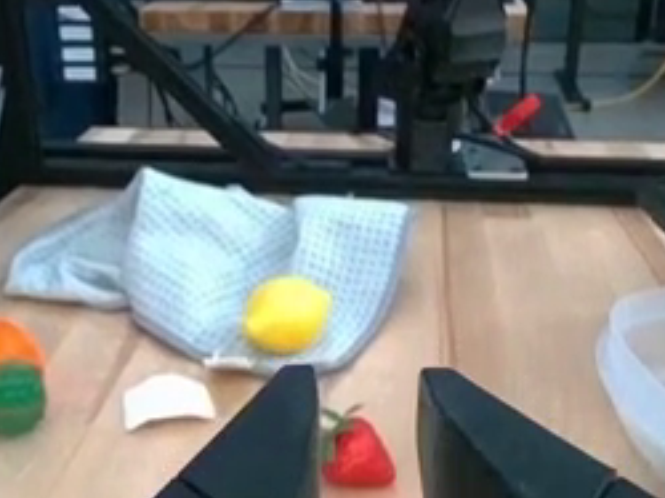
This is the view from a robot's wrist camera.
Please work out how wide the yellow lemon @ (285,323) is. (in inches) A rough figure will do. 2 in
